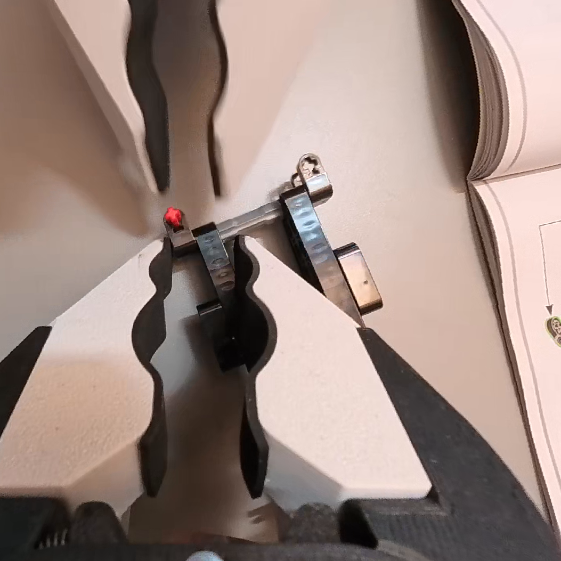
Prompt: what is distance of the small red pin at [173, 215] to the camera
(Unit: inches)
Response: Roughly 5.2 in

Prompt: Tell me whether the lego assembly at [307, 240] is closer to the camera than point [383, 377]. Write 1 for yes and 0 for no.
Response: 0

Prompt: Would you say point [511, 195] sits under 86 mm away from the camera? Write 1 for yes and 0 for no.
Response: 0

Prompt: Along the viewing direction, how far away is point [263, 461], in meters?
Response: Roughly 0.072 m

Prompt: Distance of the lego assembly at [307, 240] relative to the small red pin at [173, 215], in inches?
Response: Roughly 1.7 in

